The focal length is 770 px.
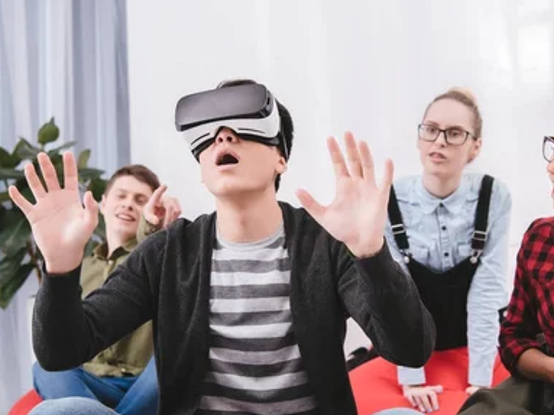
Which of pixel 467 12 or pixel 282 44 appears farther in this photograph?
pixel 282 44

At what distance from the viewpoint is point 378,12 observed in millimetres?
4022

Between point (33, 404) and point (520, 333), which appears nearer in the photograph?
point (520, 333)

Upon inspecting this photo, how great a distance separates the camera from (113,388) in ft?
8.66

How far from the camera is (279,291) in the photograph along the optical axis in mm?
1589

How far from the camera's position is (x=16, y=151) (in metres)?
4.04

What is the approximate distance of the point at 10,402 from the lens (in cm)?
438

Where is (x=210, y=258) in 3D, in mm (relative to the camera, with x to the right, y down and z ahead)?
(-139, 107, 1648)

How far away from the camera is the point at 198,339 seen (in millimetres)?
1560

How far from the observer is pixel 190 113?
1662 mm

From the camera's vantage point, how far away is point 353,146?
1400 millimetres

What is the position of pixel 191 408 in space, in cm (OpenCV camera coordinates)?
(-17, 40, 155)

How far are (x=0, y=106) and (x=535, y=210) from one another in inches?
116

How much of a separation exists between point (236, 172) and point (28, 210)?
1.35 ft

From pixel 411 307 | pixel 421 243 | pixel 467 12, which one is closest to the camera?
pixel 411 307

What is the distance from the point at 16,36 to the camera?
441 centimetres

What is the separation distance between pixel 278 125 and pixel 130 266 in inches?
17.2

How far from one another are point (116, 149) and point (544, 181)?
2737 mm

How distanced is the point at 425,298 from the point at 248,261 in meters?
1.07

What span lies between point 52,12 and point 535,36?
9.01 ft

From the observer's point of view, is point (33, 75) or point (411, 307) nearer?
point (411, 307)

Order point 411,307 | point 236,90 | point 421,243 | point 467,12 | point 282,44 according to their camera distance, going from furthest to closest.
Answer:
point 282,44 > point 467,12 > point 421,243 > point 236,90 > point 411,307

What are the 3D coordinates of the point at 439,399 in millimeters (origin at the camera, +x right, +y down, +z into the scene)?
(501, 595, 2367)
